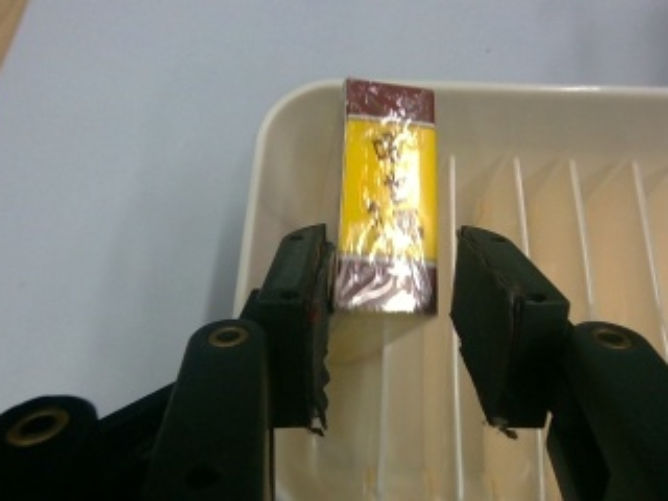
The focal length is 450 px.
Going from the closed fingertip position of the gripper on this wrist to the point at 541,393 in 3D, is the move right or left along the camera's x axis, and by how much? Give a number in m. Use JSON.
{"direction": "right", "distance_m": 0.021}

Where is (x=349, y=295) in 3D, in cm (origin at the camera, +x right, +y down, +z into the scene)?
(0.4, 1.0, 9.9)

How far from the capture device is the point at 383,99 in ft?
0.396

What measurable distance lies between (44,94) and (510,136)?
27.7 cm

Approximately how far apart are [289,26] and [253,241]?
7.98 inches

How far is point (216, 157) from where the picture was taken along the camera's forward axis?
26.1 cm

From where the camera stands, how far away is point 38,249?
25.1 centimetres

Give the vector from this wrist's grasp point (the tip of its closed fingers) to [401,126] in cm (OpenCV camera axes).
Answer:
(0.5, -4.2, 1.1)

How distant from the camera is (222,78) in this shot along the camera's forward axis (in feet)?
0.916

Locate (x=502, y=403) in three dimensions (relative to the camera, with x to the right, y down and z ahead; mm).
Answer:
(29, 26, 77)

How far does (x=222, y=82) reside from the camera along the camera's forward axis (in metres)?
0.278

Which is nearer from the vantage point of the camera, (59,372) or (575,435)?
(575,435)

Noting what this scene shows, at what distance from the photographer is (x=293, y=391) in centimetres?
7.8

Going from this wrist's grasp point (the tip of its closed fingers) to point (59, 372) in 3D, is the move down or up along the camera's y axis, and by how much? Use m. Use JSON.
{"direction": "down", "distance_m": 0.053}

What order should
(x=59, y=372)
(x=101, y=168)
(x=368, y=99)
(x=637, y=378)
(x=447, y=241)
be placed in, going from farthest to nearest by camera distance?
(x=101, y=168) → (x=59, y=372) → (x=447, y=241) → (x=368, y=99) → (x=637, y=378)

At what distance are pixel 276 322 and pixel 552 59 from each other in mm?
267

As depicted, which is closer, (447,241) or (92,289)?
(447,241)

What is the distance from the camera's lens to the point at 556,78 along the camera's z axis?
0.261m

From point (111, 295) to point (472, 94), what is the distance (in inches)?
7.86

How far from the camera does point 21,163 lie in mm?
271

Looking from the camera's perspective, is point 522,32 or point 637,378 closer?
point 637,378

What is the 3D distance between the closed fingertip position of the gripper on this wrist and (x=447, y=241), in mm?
71

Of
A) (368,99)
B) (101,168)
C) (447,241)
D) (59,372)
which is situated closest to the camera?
(368,99)

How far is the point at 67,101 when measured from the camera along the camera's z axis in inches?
11.14

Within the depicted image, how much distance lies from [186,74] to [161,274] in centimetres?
12.8

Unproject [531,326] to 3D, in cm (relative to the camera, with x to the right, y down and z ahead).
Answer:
(3.2, 1.2, 7.2)

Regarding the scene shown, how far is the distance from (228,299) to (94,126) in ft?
0.459
